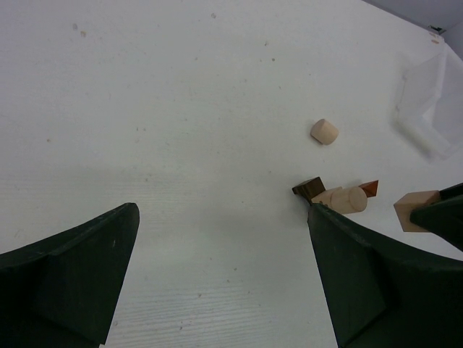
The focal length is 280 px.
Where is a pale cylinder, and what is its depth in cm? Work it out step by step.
Position in the image: (351, 199)
Edges: (330, 203), (367, 197)
Size in pixels = sqrt((367 - 330)^2 + (203 - 197)^2) = 37 px
True size ≈ 4.1 cm
Distance from the camera = focal length * true size / size in pixels = 280 * 4.1 / 37 = 31.0 cm
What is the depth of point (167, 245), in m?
0.303
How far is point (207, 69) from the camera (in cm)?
37.8
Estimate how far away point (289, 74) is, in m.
0.441
